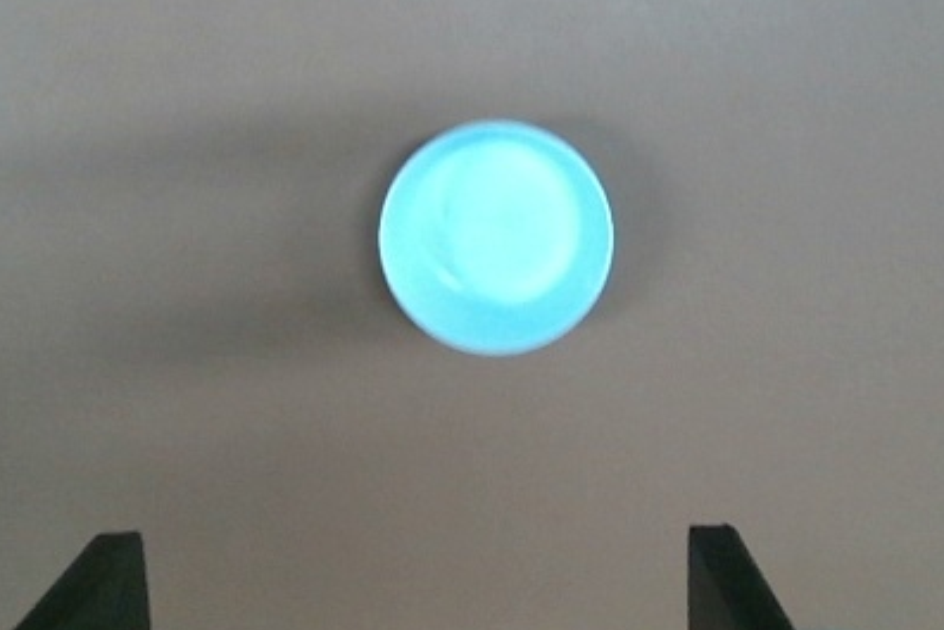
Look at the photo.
Width across the blue bowl at (x=498, y=236), please.
(a) 0.035 m (b) 0.081 m (c) 0.124 m (d) 0.053 m
Answer: (c)
